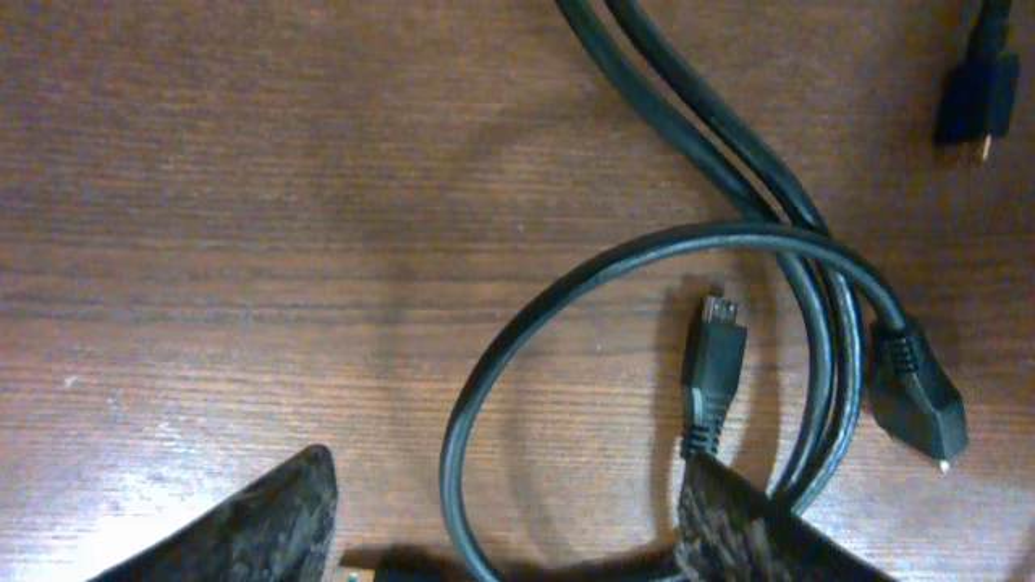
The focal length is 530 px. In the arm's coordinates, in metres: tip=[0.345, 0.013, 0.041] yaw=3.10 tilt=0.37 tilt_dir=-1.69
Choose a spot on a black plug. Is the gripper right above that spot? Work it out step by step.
Black plug: pixel (914, 395)
Spot straight below the gripper: (509, 396)
Gap right in the picture ~ 0.100 m
Gap up in the picture ~ 0.006 m
Picture right, in the arm's axes = (cos(yaw), sin(yaw)) = (cos(3.10), sin(3.10)) = (-0.999, 0.042)
Picture up, in the arm's axes = (-sin(yaw), cos(yaw)) = (-0.042, -0.999)
Move = gap right * picture right + gap up * picture up = 0.100 * (-0.999, 0.042) + 0.006 * (-0.042, -0.999) = (-0.100, -0.002) m
Goal = tip + move = (0.345, 0.013) + (-0.100, -0.002) = (0.245, 0.011) m
Distance to move = sqrt((-0.100)**2 + (-0.002)**2) = 0.100 m
Lined up (within 0.02 m)? 0.100 >= 0.02, so no
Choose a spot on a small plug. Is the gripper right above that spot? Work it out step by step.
Small plug: pixel (717, 338)
Spot straight below the gripper: (509, 396)
Gap right in the picture ~ 0.053 m
Gap up in the picture ~ 0.018 m
Picture right, in the arm's axes = (cos(yaw), sin(yaw)) = (cos(3.10), sin(3.10)) = (-0.999, 0.042)
Picture up, in the arm's axes = (-sin(yaw), cos(yaw)) = (-0.042, -0.999)
Move = gap right * picture right + gap up * picture up = 0.053 * (-0.999, 0.042) + 0.018 * (-0.042, -0.999) = (-0.054, -0.016) m
Goal = tip + move = (0.345, 0.013) + (-0.054, -0.016) = (0.291, -0.003) m
Distance to move = sqrt((-0.054)**2 + (-0.016)**2) = 0.056 m
Lined up (within 0.02 m)? 0.056 >= 0.02, so no
